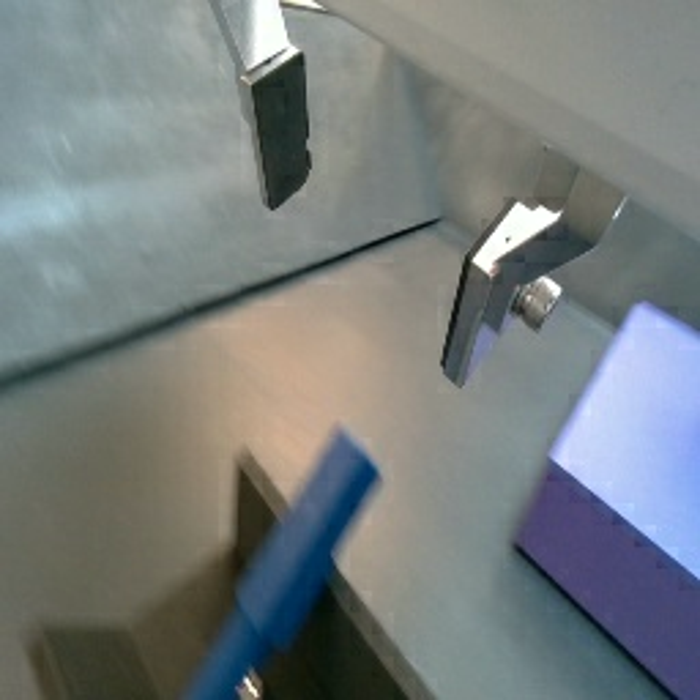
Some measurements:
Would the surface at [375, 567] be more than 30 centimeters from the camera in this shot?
nope
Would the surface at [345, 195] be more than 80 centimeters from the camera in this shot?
nope
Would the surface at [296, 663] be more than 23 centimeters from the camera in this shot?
nope
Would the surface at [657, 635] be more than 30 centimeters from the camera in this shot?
nope
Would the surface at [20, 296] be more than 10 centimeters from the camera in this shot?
yep
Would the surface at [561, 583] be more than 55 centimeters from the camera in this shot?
nope
